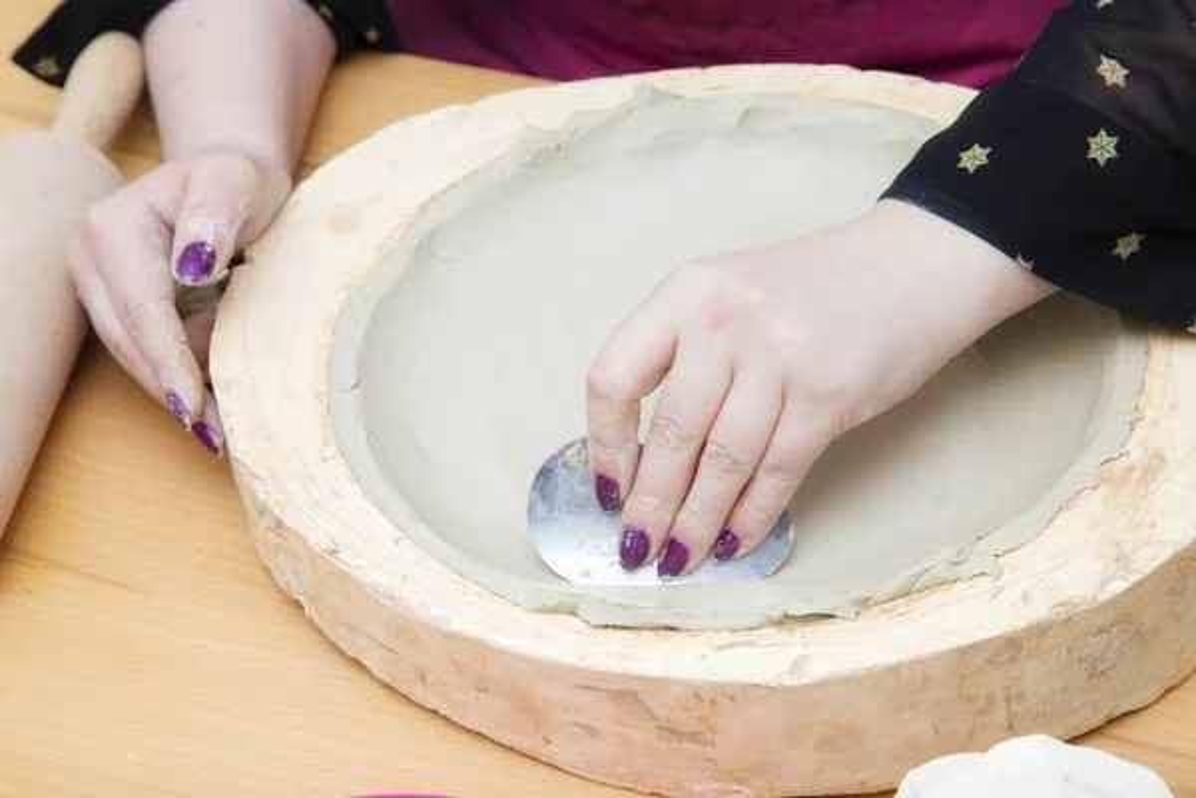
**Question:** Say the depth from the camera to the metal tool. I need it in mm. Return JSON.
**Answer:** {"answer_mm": 858}

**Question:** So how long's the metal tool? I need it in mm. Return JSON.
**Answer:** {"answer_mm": 95}

